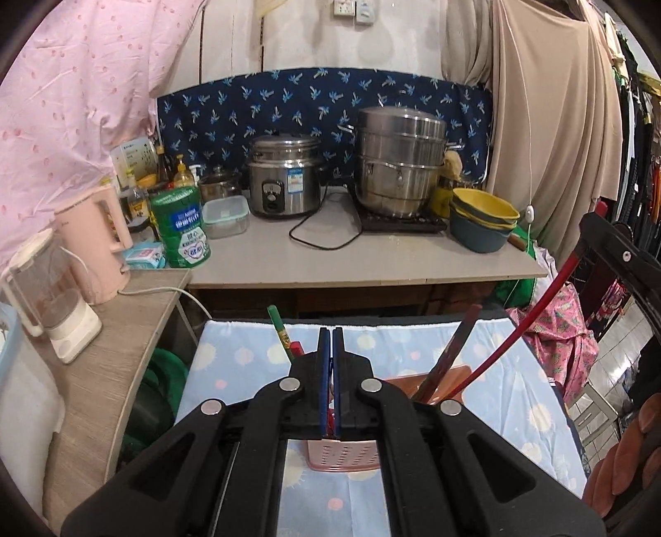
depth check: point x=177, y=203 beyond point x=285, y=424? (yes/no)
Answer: Yes.
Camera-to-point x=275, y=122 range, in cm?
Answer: 85.5 cm.
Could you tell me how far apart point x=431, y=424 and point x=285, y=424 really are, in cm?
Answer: 4.5 cm.
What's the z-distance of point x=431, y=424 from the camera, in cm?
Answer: 6.3 cm.
